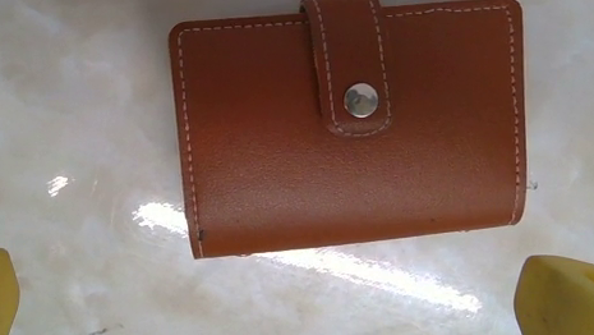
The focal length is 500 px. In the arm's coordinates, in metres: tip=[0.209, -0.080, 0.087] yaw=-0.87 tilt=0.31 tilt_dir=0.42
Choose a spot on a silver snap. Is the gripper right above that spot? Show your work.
Silver snap: at (362, 100)
Where the gripper would land: (249, 182)
Error right in the image ≈ 0.031 m
Error up in the image ≈ 0.025 m
Image right, in the arm's axes = (cos(yaw), sin(yaw)) = (cos(-0.87), sin(-0.87)) = (0.645, -0.764)
Image up, in the arm's axes = (-sin(yaw), cos(yaw)) = (0.764, 0.645)
Move = error right × image right + error up × image up = 0.031 × (0.645, -0.764) + 0.025 × (0.764, 0.645) = (0.039, -0.008) m
Target = tip + move = (0.209, -0.080) + (0.039, -0.008) = (0.248, -0.088) m
Distance to move = √(0.039² + (-0.008)²) = 0.040 m
Lined up (within 0.02 m)? 0.040 ≥ 0.02, so no
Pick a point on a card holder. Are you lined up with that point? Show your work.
Card holder: at (348, 154)
Where the gripper would land: (249, 182)
Error right in the image ≈ 0.029 m
Error up in the image ≈ 0.008 m
Image right, in the arm's axes = (cos(yaw), sin(yaw)) = (cos(-0.87), sin(-0.87)) = (0.645, -0.764)
Image up, in the arm's axes = (-sin(yaw), cos(yaw)) = (0.764, 0.645)
Move = error right × image right + error up × image up = 0.029 × (0.645, -0.764) + 0.008 × (0.764, 0.645) = (0.025, -0.017) m
Target = tip + move = (0.209, -0.080) + (0.025, -0.017) = (0.234, -0.097) m
Distance to move = √(0.025² + (-0.017)²) = 0.030 m
Lined up (within 0.02 m)? 0.030 ≥ 0.02, so no
